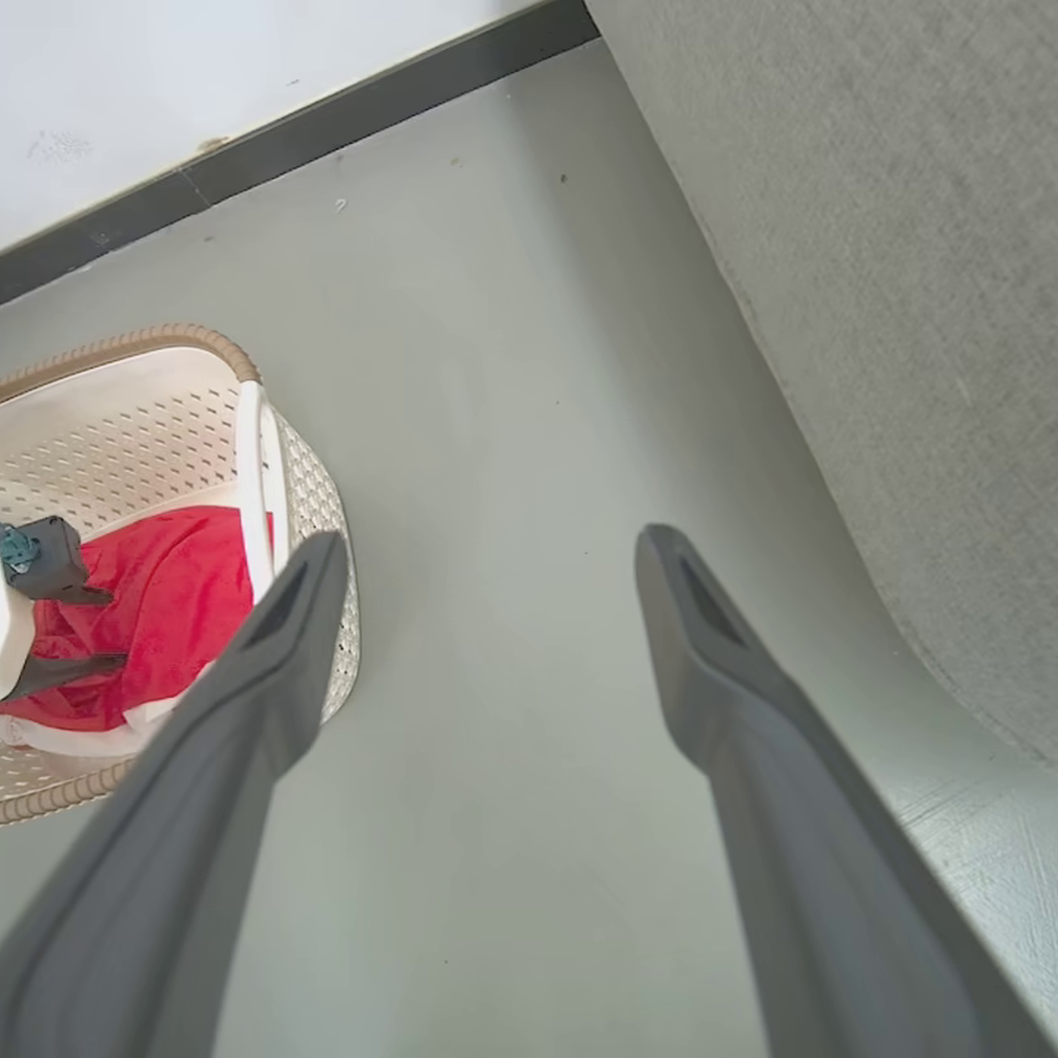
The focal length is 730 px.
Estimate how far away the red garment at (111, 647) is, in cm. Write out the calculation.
Physical span ≈ 17.4 cm
Edge pixels: (49, 726), (225, 507)
Span in pixels = √((225 − 49)² + (726 − 507)²) = 281 px
Depth = focal length × physical span / span in pixels = 730 × 17.4 / 281 = 45.2 cm
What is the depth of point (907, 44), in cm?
16.1
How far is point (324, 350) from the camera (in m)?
0.551
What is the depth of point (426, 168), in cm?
58.2
